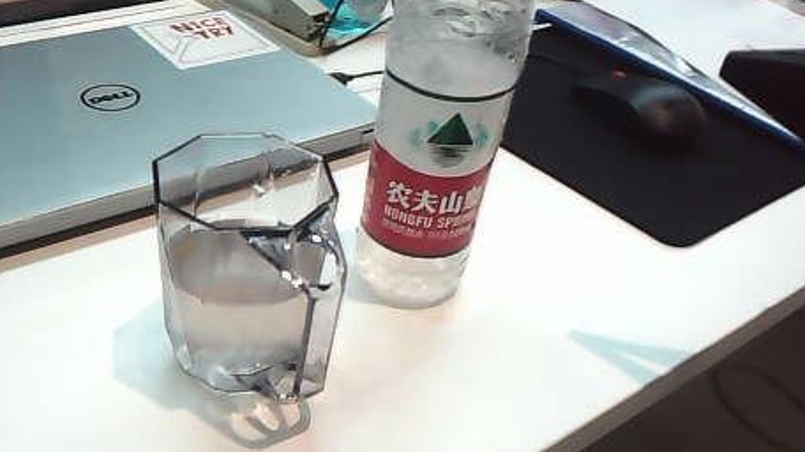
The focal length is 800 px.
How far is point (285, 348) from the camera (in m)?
0.347
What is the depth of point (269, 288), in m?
0.325
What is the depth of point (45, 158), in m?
0.491
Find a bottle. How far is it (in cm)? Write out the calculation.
Pixel: (458, 39)
Opposite edges: (383, 79), (509, 105)
Size in the image = √((509 - 383)² + (105 - 79)²) = 129 px
Actual size ≈ 6.0 cm
Depth = focal length × actual size / size in the image = 800 × 6.0 / 129 = 37.2 cm
